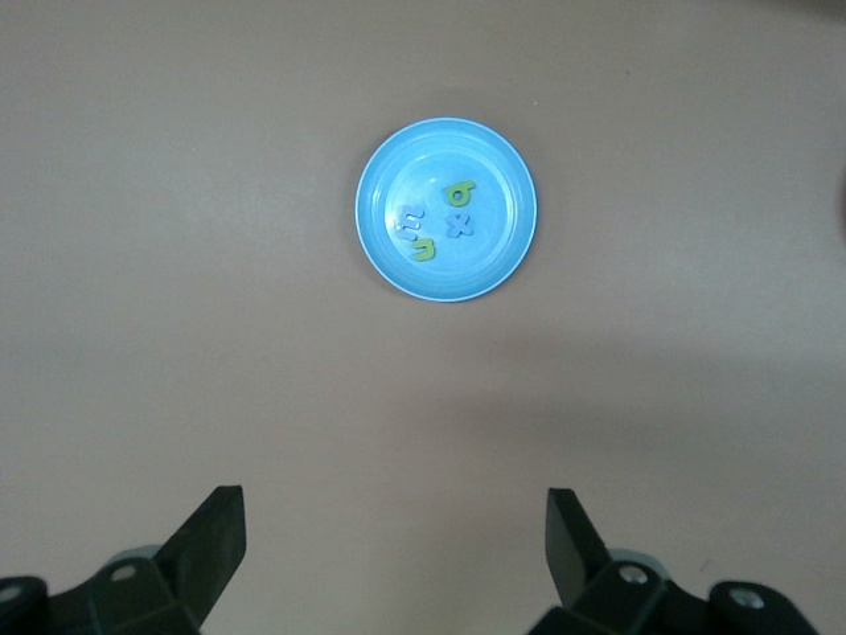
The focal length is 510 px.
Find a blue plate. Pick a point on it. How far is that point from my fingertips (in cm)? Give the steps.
Where the fingertips would meet: at (395, 517), depth ≈ 16.4 cm
Blue plate: at (497, 252), depth ≈ 58.1 cm
Forward = object depth − fingertip depth = 58.1 − 16.4 = 41.7 cm
Right of the fingertips ≈ 9.0 cm
Down from the fingertips ≈ -14.3 cm
Straight-line distance = √(forward² + right² + down²) = √(41.7² + 9.0² + (-14.3)²) = 45.0 cm
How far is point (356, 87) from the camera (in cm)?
57.0
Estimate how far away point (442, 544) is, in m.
0.63
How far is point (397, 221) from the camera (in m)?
0.58
